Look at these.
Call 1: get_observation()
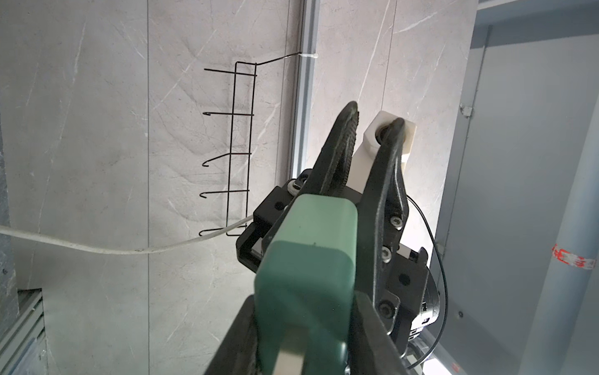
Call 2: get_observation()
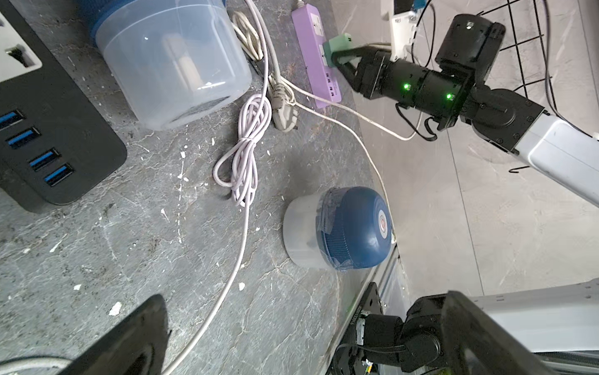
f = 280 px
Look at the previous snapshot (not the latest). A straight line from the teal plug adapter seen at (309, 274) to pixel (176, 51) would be 0.541 meters long.
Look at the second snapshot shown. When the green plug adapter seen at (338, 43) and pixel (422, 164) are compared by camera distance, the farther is pixel (422, 164).
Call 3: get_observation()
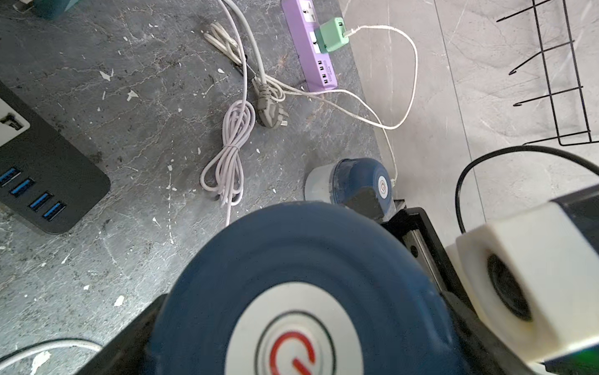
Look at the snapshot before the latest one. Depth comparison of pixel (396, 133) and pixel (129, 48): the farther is pixel (396, 133).
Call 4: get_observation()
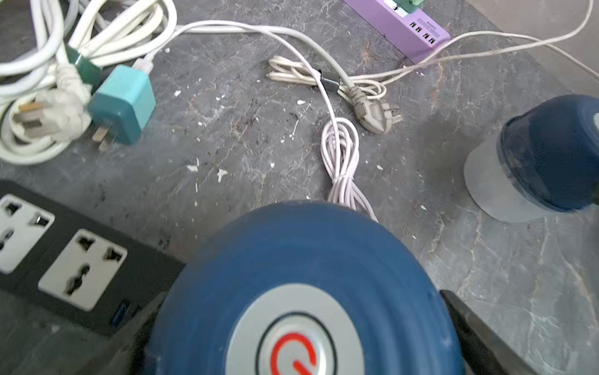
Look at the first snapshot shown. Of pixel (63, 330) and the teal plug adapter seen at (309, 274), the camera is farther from pixel (63, 330).
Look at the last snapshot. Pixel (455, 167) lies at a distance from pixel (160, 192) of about 0.295 meters.
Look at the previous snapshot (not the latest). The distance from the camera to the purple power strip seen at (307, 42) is 0.433 meters.
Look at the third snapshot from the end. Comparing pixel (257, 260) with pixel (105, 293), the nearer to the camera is pixel (105, 293).
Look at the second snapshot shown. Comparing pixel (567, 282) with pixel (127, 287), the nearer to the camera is pixel (127, 287).
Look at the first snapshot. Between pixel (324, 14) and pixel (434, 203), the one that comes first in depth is pixel (324, 14).
